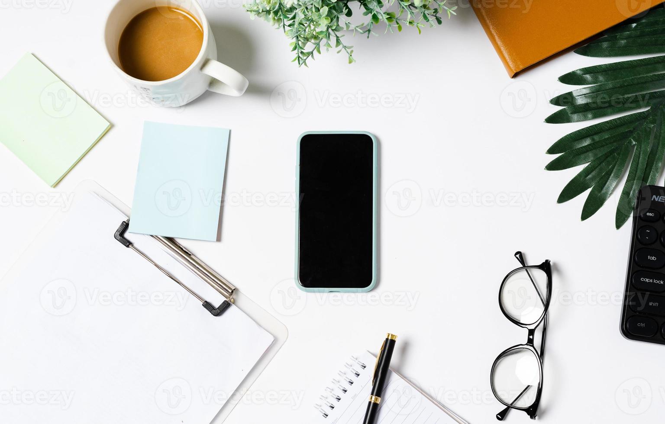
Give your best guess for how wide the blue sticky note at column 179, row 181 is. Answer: Approx. 81mm
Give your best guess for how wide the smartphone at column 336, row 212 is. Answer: Approx. 74mm
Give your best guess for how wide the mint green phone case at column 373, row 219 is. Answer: Approx. 76mm
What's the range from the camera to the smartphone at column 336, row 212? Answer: Approx. 587mm
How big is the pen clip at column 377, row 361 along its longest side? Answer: Approx. 41mm
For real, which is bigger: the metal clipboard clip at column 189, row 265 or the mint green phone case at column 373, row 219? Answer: The mint green phone case
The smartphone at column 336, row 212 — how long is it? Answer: Approx. 150mm
